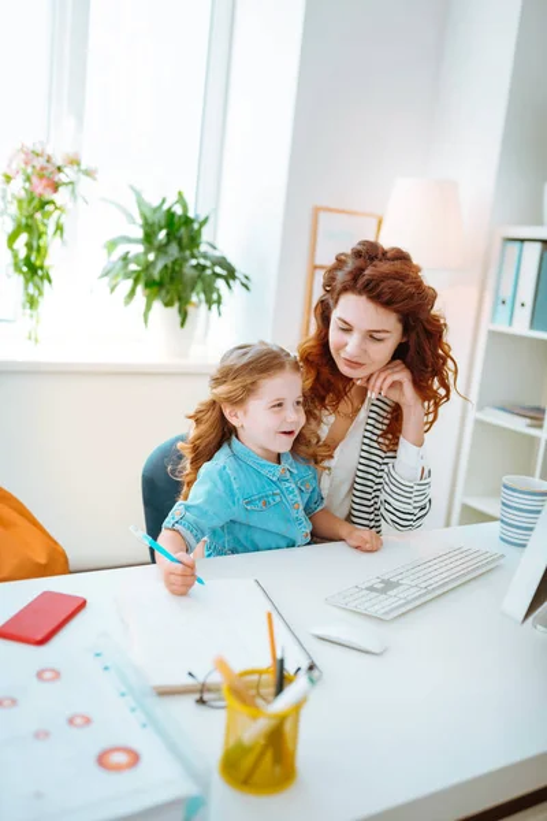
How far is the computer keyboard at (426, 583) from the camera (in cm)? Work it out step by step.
Opposite edges: (350, 612), (492, 552)
True span parallel to the image plane: about 25.6 cm
Span in pixels = sqrt((492 - 350)^2 + (612 - 552)^2) = 154 px
Focal length: about 800 px
Distance = focal length * true span / span in pixels = 800 * 25.6 / 154 = 133.0 cm
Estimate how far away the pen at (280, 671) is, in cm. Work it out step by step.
Opposite edges: (281, 650), (278, 695)
True span parallel to the image plane: about 4.8 cm
Span in pixels = sqrt((281 - 278)^2 + (695 - 650)^2) = 45 px
Distance = focal length * true span / span in pixels = 800 * 4.8 / 45 = 85.3 cm
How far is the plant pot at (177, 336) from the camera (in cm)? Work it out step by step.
Opposite edges: (147, 325), (204, 324)
True span parallel to the image plane: about 20.9 cm
Span in pixels = sqrt((204 - 147)^2 + (325 - 324)^2) = 57 px
Distance = focal length * true span / span in pixels = 800 * 20.9 / 57 = 293.3 cm
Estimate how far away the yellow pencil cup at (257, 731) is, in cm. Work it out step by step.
Opposite edges: (266, 667), (261, 796)
True span parallel to the image plane: about 12.7 cm
Span in pixels = sqrt((266 - 261)^2 + (796 - 667)^2) = 129 px
Distance = focal length * true span / span in pixels = 800 * 12.7 / 129 = 78.8 cm
